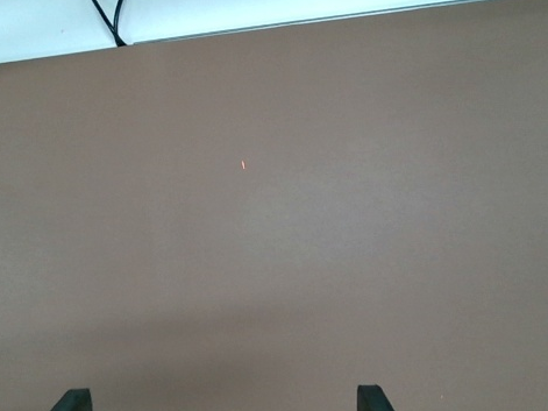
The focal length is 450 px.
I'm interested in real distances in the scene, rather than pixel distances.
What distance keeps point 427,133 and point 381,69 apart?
11.1 centimetres

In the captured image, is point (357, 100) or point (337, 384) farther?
point (357, 100)

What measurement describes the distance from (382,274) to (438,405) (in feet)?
0.620

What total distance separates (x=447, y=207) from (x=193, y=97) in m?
0.384

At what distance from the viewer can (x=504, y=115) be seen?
2.095ft

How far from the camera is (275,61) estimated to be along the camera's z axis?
2.127 ft

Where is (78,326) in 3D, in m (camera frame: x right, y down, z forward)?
(-0.271, 0.168, 0.603)

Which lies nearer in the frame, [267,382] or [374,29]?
[267,382]

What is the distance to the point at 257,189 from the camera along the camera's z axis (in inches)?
24.65

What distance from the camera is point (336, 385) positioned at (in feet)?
1.950

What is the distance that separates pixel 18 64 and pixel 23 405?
1.596ft

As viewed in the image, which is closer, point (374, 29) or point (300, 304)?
point (300, 304)

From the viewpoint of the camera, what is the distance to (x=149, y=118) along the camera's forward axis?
2.094ft

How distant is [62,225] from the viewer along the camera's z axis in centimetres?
62.0

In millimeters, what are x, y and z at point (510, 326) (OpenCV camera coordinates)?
(316, 163, 604)

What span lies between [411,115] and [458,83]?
81 mm

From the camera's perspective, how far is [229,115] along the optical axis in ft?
2.095

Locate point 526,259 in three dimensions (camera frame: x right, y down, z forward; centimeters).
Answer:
(34.0, 7.3, 61.5)

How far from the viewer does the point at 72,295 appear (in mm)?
608

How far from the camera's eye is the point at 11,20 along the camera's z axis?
659mm

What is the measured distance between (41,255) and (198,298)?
9.08 inches
